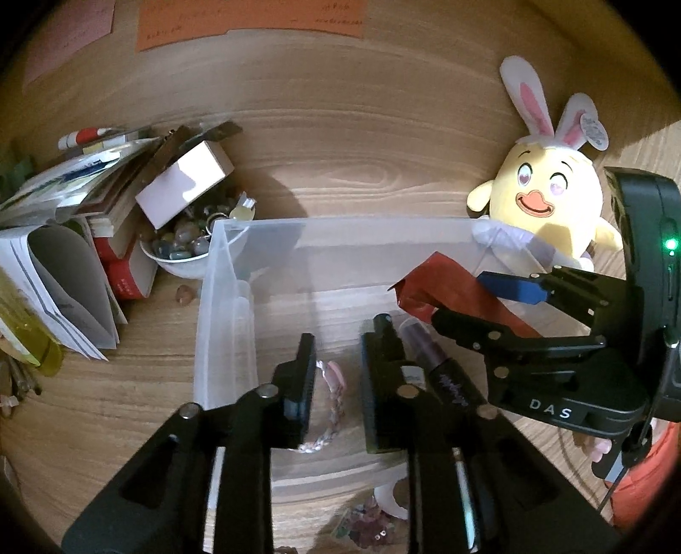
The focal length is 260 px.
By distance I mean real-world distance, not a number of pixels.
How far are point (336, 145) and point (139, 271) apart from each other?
0.720 ft

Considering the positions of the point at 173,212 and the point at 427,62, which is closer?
the point at 173,212

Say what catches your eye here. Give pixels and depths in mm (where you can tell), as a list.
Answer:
- clear plastic bin [341,220]
- yellow bunny-eared plush chick [549,205]: 203 mm
- braided pink bracelet [334,396]
- dark purple tube [430,354]: 173 mm
- white box [187,188]: 161 mm
- flat red packet [443,290]: 166 mm

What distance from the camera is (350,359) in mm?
190

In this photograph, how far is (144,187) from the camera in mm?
148

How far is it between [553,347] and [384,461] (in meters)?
0.12

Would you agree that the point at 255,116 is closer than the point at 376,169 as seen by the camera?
Yes

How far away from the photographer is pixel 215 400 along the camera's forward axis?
0.09 metres

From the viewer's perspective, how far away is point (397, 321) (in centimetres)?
21.5

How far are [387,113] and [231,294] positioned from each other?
22.3 centimetres

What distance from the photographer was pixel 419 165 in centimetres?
27.9

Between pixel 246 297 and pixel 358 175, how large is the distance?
0.574 ft

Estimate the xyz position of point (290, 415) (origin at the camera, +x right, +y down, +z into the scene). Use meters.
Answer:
(-0.016, 0.046, 0.076)

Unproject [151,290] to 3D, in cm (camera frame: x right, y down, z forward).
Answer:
(-18.1, 1.4, 20.4)

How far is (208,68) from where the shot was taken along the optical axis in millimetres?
151

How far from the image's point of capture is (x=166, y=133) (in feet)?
0.59

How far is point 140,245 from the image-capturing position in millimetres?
172
